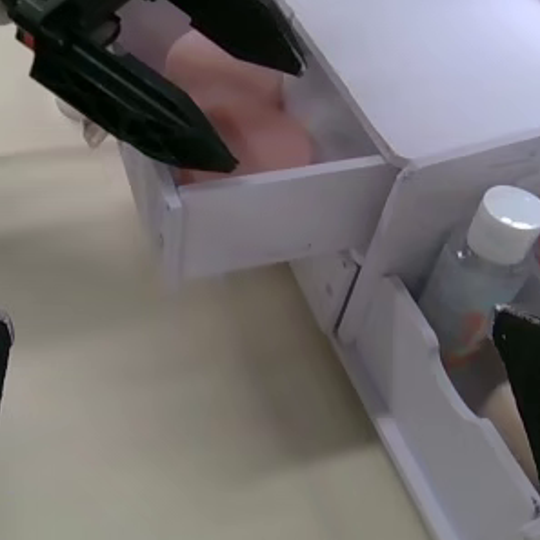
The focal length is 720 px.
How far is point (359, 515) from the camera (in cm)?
29.3
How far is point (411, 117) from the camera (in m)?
0.265
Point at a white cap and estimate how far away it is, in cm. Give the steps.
Pixel: (510, 219)
Edges: (489, 261), (524, 191)
Apparent size = √((524 - 489)² + (261 - 191)²) = 78 px
True size ≈ 2.8 cm
Depth = focal length × true size / apparent size = 720 × 2.8 / 78 = 25.8 cm
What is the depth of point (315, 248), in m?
0.283
